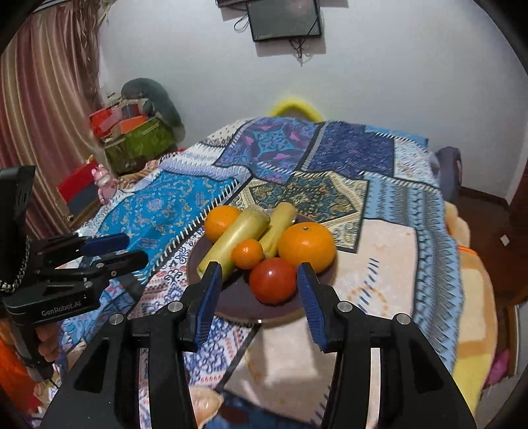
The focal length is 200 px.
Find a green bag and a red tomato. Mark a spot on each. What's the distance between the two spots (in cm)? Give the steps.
Green bag: pixel (139, 139), depth ≈ 119.8 cm
Red tomato: pixel (272, 280), depth ≈ 19.2 cm
Difference in the image plane ≈ 106.7 cm
Depth difference = 119.8 − 19.2 = 100.6 cm
Total distance = √(difference in the image plane² + depth difference²) = √(106.7² + 100.6²) = 146.6 cm
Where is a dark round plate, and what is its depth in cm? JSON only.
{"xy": [238, 300], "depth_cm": 21.7}
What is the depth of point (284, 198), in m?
0.379
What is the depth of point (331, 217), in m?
0.309
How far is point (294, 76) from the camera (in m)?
0.985
